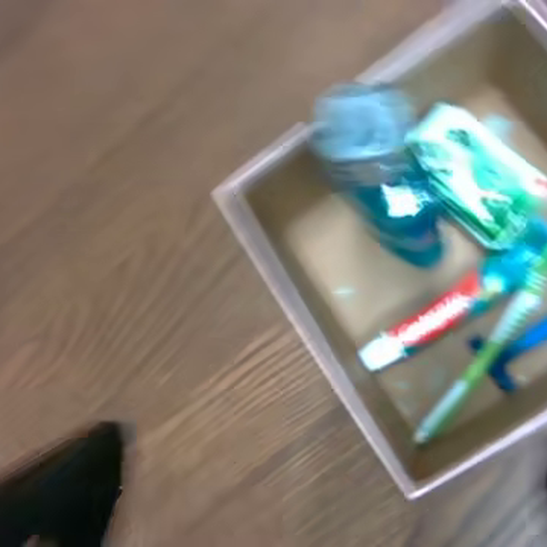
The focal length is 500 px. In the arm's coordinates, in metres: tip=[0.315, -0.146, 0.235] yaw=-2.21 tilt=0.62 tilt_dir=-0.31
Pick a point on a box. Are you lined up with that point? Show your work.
Box: pixel (494, 60)
Spot straight below the gripper: (411, 371)
Gap right in the picture: about 0.057 m
Gap up in the picture: about 0.195 m
Picture right, in the arm's axes = (cos(yaw), sin(yaw)) = (cos(-2.21), sin(-2.21)) = (-0.597, -0.803)
Picture up, in the arm's axes = (-sin(yaw), cos(yaw)) = (0.803, -0.597)
Move = gap right * picture right + gap up * picture up = 0.057 * (-0.597, -0.803) + 0.195 * (0.803, -0.597) = (0.123, -0.162) m
Goal = tip + move = (0.315, -0.146) + (0.123, -0.162) = (0.438, -0.308) m
Length of the move = sqrt(0.123^2 + (-0.162)^2) = 0.203 m
Lined up (within 0.02 m)? 0.203 >= 0.02, so no
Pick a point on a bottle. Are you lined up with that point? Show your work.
Bottle: pixel (363, 113)
Spot straight below the gripper: (411, 371)
Gap right in the picture: about -0.004 m
Gap up in the picture: about 0.101 m
Picture right, in the arm's axes = (cos(yaw), sin(yaw)) = (cos(-2.21), sin(-2.21)) = (-0.597, -0.803)
Picture up, in the arm's axes = (-sin(yaw), cos(yaw)) = (0.803, -0.597)
Move = gap right * picture right + gap up * picture up = -0.004 * (-0.597, -0.803) + 0.101 * (0.803, -0.597) = (0.083, -0.057) m
Goal = tip + move = (0.315, -0.146) + (0.083, -0.057) = (0.398, -0.203) m
Length of the move = sqrt(0.083^2 + (-0.057)^2) = 0.101 m
Lined up (within 0.02 m)? 0.101 >= 0.02, so no
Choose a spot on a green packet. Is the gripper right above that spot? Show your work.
Green packet: pixel (491, 189)
Spot straight below the gripper: (411, 371)
Gap right in the picture: about 0.052 m
Gap up in the picture: about 0.114 m
Picture right, in the arm's axes = (cos(yaw), sin(yaw)) = (cos(-2.21), sin(-2.21)) = (-0.597, -0.803)
Picture up, in the arm's axes = (-sin(yaw), cos(yaw)) = (0.803, -0.597)
Move = gap right * picture right + gap up * picture up = 0.052 * (-0.597, -0.803) + 0.114 * (0.803, -0.597) = (0.060, -0.110) m
Goal = tip + move = (0.315, -0.146) + (0.060, -0.110) = (0.375, -0.256) m
Length of the move = sqrt(0.060^2 + (-0.110)^2) = 0.125 m
Lined up (within 0.02 m)? 0.125 >= 0.02, so no
